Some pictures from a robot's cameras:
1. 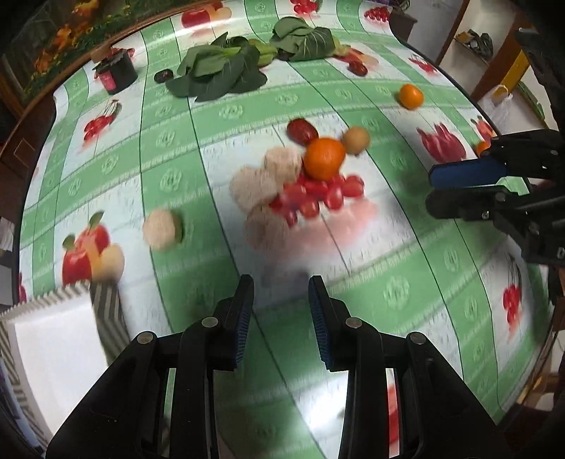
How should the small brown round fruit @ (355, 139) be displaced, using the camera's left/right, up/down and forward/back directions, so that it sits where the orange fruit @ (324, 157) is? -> left by 0.031m, down by 0.024m, back by 0.019m
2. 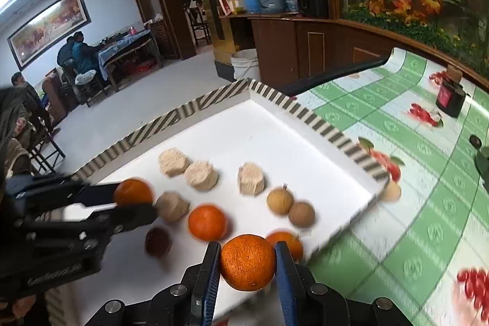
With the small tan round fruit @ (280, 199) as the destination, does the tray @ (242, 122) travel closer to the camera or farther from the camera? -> closer
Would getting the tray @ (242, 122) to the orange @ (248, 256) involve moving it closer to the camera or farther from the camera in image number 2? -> closer
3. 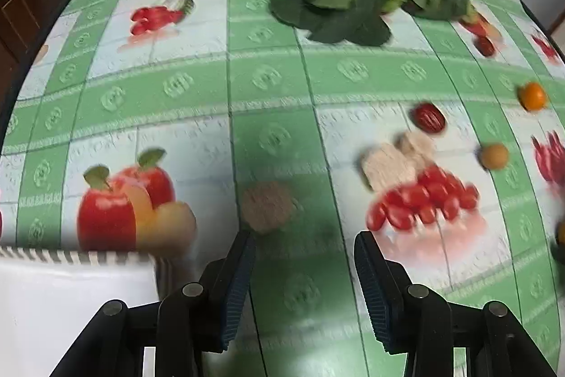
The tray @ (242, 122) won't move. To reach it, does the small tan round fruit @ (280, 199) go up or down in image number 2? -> up
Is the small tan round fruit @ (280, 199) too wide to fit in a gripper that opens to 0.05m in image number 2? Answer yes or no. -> no
